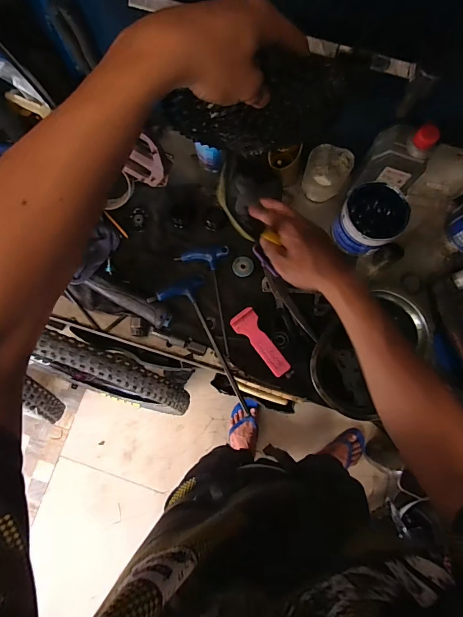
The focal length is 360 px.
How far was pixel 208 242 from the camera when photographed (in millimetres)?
650

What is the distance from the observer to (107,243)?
2.005 feet

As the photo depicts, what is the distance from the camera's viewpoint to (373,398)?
42.4cm

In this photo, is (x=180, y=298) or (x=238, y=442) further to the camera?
(x=238, y=442)

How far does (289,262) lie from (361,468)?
124.1cm

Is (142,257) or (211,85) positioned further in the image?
(142,257)

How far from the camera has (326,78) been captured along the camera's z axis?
12.85 inches

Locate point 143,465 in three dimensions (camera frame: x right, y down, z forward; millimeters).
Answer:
(-333, 589, 1370)

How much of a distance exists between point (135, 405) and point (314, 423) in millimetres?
684

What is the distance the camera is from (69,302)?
62.4 cm

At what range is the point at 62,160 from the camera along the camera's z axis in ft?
0.70

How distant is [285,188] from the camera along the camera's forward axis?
649mm

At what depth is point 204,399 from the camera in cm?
141.2

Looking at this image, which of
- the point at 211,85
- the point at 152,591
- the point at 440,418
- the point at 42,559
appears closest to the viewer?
the point at 152,591

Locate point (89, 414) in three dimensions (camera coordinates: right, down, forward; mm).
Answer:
(-559, 415, 1414)

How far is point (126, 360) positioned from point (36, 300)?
0.64 metres

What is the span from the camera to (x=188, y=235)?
0.65 m

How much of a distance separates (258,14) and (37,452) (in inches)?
61.08

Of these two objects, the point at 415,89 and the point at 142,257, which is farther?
the point at 142,257

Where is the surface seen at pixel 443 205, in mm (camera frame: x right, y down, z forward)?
(383, -188, 641)

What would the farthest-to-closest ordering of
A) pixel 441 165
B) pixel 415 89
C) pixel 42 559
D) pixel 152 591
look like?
pixel 42 559 > pixel 441 165 > pixel 415 89 > pixel 152 591

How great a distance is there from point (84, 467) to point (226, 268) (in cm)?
114.9

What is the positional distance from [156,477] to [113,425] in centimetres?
25.5
